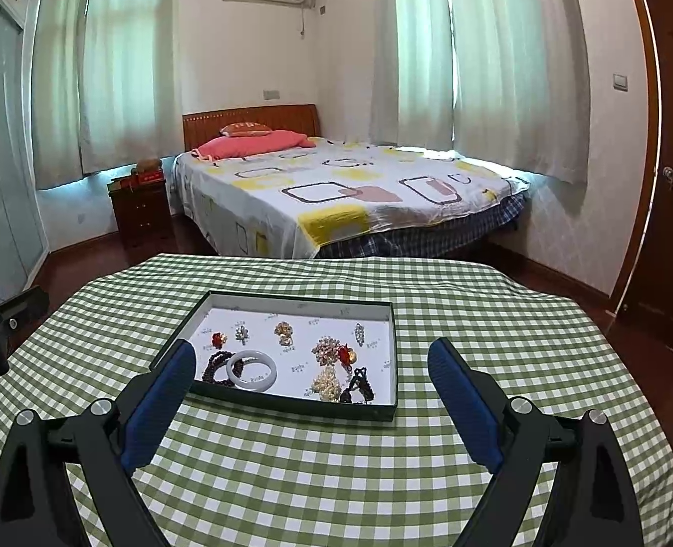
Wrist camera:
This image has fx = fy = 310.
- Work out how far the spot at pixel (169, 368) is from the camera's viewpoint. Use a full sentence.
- The range from the camera to the spot at pixel (169, 368) is 0.09 metres.
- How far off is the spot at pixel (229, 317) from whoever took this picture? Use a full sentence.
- The camera is separated from the spot at pixel (229, 317) by 0.52 metres.
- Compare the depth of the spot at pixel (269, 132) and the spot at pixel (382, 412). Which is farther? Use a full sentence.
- Seen from the camera, of the spot at pixel (269, 132) and the spot at pixel (382, 412) the further one is the spot at pixel (269, 132).
